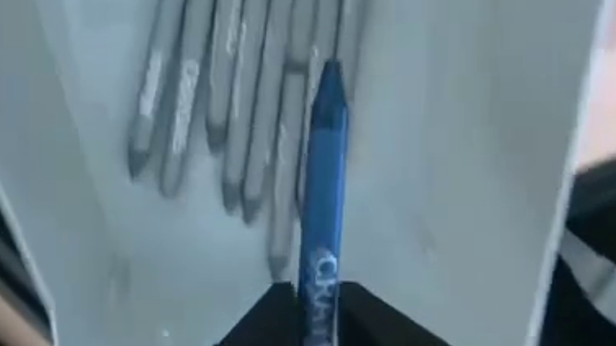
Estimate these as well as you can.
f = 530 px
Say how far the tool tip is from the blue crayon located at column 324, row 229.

22 mm

